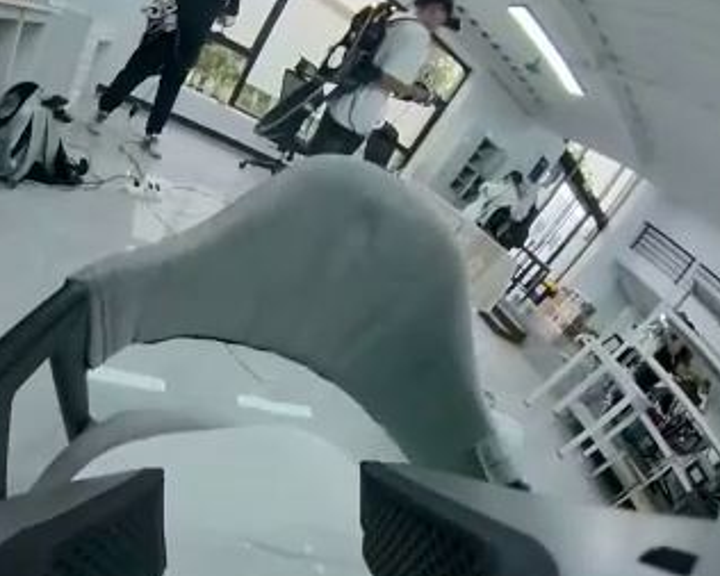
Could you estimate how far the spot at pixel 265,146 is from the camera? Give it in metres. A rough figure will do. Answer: 3.57 m
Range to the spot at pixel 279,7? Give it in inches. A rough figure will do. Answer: 120 in
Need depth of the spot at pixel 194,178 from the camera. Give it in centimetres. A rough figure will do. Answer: 206 cm
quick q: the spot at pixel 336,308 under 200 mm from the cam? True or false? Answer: False
